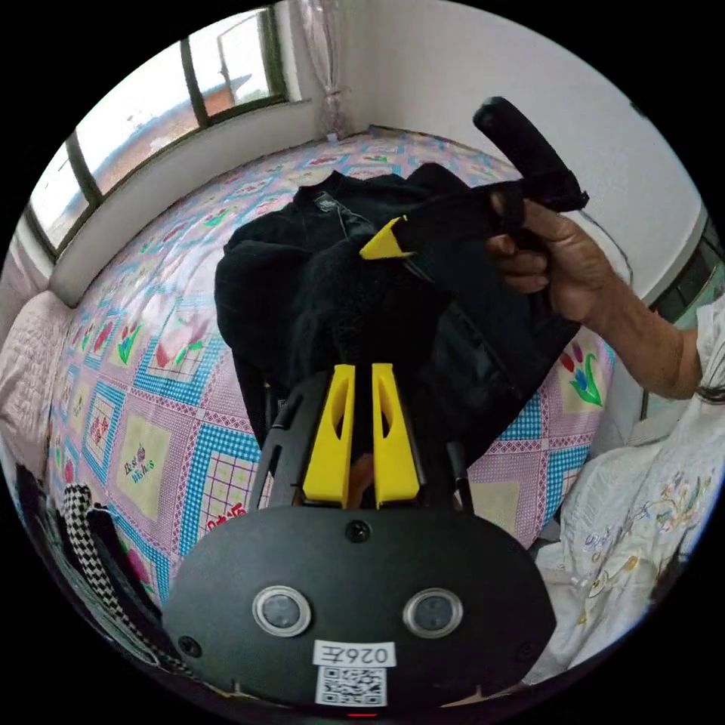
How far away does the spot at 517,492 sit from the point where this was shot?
20.5 cm

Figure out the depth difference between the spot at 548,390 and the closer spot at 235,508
4.9 cm

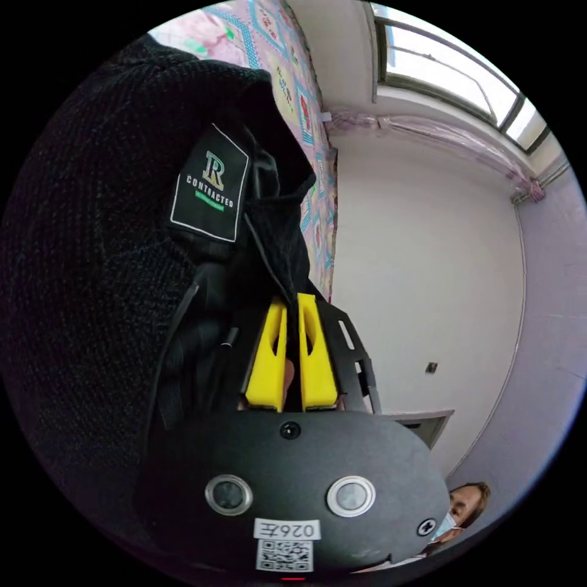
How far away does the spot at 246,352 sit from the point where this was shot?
7.8 cm

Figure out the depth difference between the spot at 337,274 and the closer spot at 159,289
103.2 cm

